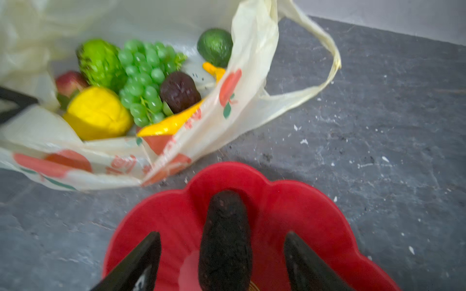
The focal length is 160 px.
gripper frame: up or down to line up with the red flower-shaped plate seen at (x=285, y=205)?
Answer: In gripper coordinates, pointing straight at the red flower-shaped plate seen at (x=285, y=205) requires the gripper to move down.
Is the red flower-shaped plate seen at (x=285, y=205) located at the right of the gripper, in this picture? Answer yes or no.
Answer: Yes
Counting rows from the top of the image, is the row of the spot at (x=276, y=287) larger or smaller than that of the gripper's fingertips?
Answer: The row number is larger for the spot at (x=276, y=287).
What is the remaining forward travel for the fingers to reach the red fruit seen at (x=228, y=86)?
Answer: The red fruit seen at (x=228, y=86) is 11.2 cm ahead.
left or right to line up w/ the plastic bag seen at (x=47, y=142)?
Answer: Left, judging by the image.
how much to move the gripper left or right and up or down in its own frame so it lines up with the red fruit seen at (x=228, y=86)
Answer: Aligning the claw with the red fruit seen at (x=228, y=86) in the gripper's own frame takes 0.8 cm right and 6.3 cm up.
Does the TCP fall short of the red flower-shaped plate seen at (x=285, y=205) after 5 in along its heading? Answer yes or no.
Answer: No
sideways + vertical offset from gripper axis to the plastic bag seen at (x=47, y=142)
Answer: To line the gripper up with the plastic bag seen at (x=47, y=142) in its own frame, it should move 16.3 cm left and 2.1 cm up.
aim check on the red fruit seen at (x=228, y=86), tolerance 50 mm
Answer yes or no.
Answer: No
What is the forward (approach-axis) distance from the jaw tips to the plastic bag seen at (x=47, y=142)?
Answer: About 7.8 cm.
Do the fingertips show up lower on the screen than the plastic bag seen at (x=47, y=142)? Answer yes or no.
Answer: Yes.
